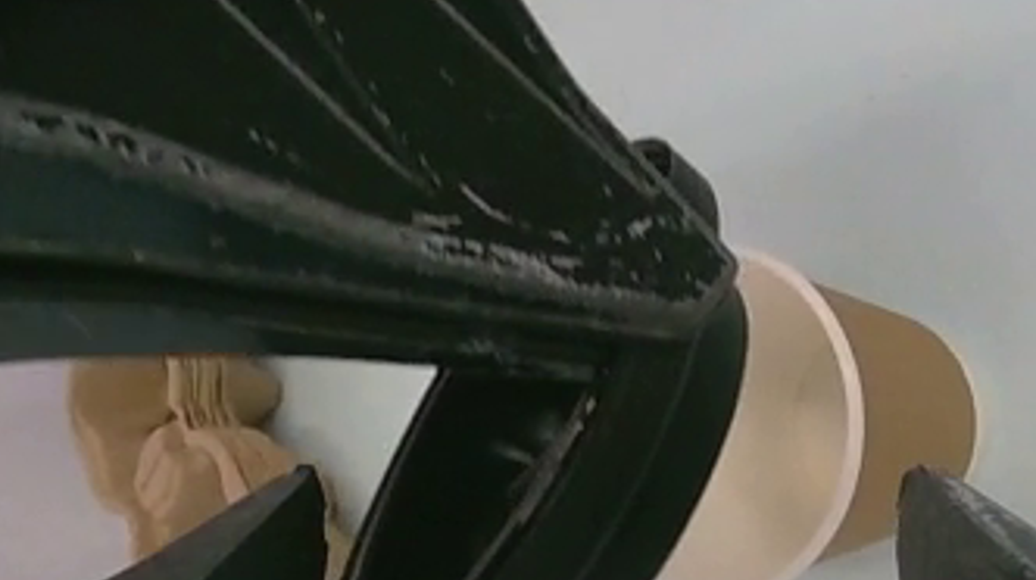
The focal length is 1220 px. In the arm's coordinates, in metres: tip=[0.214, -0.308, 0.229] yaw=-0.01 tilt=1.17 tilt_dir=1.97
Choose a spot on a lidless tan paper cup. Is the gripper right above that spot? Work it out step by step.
Lidless tan paper cup: pixel (856, 397)
Where the gripper would land: (607, 506)
Error right in the picture ~ -0.044 m (as if seen from straight overhead; perspective puts the point's pixel right of the landing spot)
Error up in the picture ~ 0.025 m
Picture right, in the arm's axes = (cos(yaw), sin(yaw)) = (cos(-0.01), sin(-0.01)) = (1.000, -0.010)
Picture up, in the arm's axes = (-sin(yaw), cos(yaw)) = (0.010, 1.000)
Move = error right * picture right + error up * picture up = -0.044 * (1.000, -0.010) + 0.025 * (0.010, 1.000) = (-0.044, 0.025) m
New position = tip + move = (0.214, -0.308) + (-0.044, 0.025) = (0.170, -0.283) m
Distance to move = sqrt((-0.044)**2 + 0.025**2) = 0.051 m
Lined up (within 0.02 m)? 0.051 >= 0.02, so no
